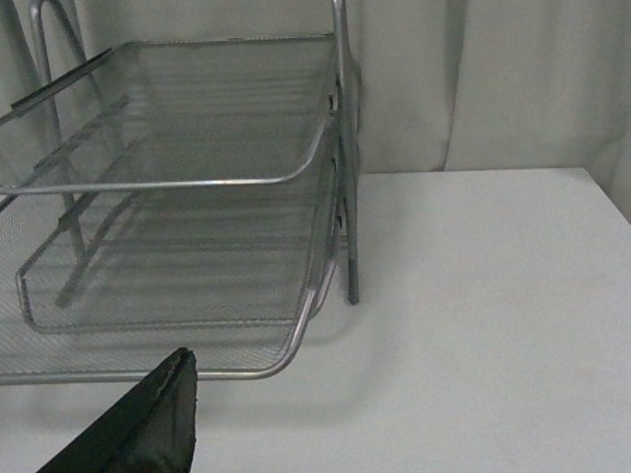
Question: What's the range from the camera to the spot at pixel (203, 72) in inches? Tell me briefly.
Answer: From where the picture was taken, the spot at pixel (203, 72) is about 25.7 inches away.

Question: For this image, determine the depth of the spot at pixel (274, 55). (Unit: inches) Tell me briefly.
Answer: Looking through the camera, the spot at pixel (274, 55) is about 25.0 inches away.

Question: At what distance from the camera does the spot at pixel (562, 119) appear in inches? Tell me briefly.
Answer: The camera sees the spot at pixel (562, 119) at a depth of 27.4 inches.

